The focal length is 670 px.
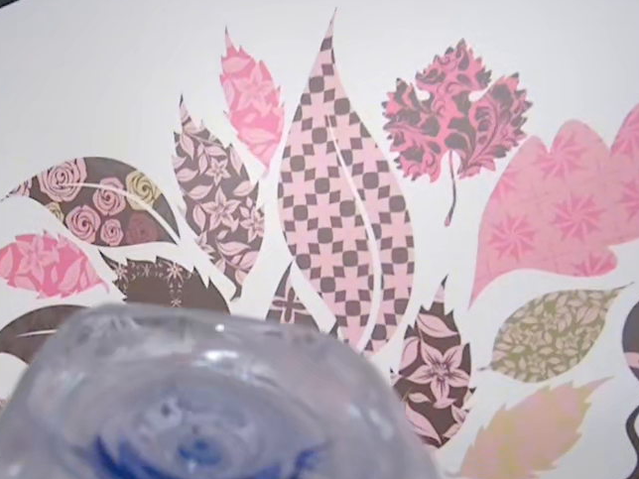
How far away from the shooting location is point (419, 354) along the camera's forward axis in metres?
0.48

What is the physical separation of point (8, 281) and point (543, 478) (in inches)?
16.64

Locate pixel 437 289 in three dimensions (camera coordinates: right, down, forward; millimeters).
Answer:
(72, 32, 475)

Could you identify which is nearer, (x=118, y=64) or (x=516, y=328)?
(x=516, y=328)

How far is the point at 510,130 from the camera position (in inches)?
18.32

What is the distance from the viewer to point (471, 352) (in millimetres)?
474

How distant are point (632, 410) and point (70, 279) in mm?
399

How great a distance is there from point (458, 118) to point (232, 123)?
152 mm

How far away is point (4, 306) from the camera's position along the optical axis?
1.725ft

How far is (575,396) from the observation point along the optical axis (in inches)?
18.37

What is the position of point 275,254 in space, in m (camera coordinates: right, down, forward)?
(-0.036, 0.010, 0.490)

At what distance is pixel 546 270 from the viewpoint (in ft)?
1.53

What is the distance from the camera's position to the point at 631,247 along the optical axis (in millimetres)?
459

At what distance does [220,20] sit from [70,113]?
0.14m

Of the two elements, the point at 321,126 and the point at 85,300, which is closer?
the point at 321,126

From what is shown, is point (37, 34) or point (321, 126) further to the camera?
point (37, 34)

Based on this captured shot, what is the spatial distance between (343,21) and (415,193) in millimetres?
120

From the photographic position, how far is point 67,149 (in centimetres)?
51.2

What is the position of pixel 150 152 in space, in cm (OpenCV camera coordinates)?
(-13.3, -6.3, 50.2)

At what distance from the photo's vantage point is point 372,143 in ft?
1.57

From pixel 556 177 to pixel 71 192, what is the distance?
0.34m
